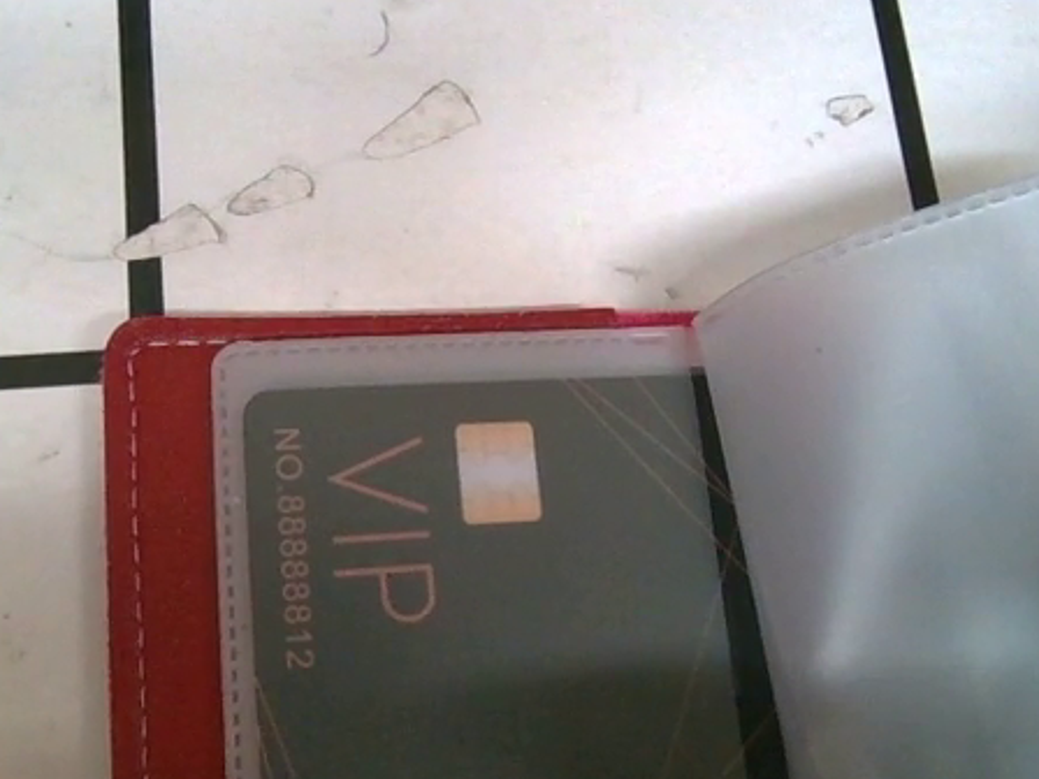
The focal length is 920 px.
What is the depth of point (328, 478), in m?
0.096
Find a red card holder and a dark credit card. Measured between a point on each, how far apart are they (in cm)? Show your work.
Red card holder: at (170, 710), depth ≈ 9.2 cm
Dark credit card: at (495, 729), depth ≈ 9.3 cm
Difference across the image ≈ 3.3 cm
Depth difference = 9.3 − 9.2 = 0.1 cm
Distance = √(difference across the image² + depth difference²) = √(3.3² + 0.1²) = 3.3 cm
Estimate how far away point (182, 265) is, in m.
0.107
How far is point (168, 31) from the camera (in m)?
0.112
